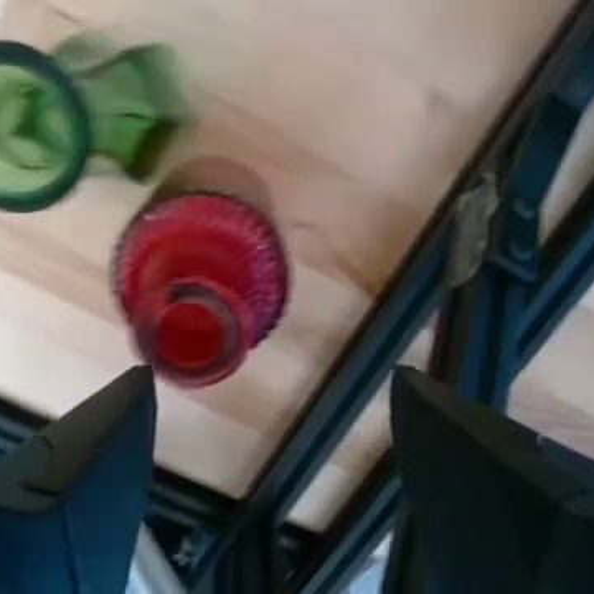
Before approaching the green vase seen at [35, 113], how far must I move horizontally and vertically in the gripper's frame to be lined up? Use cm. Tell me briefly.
It's 5.6 centimetres left and 5.3 centimetres up.

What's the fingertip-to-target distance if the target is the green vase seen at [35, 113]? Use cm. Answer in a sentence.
Measured at the fingertips, my distance to the green vase seen at [35, 113] is 8.4 centimetres.

